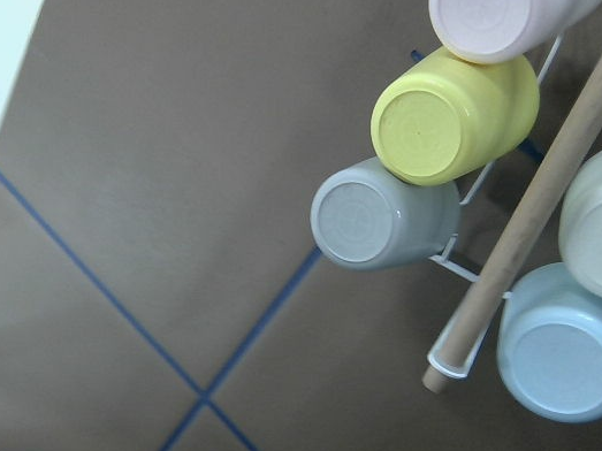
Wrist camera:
How far does the camera sit from the point at (182, 281)? Reply in plain English. -> Looking through the camera, the point at (182, 281) is about 22.2 inches away.
Which is more close to camera, the point at (298, 83) or the point at (206, 397)? Reply in plain English. -> Looking at the point at (298, 83) and the point at (206, 397), what sits nearer the lens is the point at (298, 83).
So how far away from us is the point at (594, 14) in this picture? Reply in plain English. -> The camera is separated from the point at (594, 14) by 14.4 inches.
Compute the depth of the point at (14, 238) in camera coordinates. Reply in plain English. -> From the viewpoint of this photo, the point at (14, 238) is 26.6 inches away.
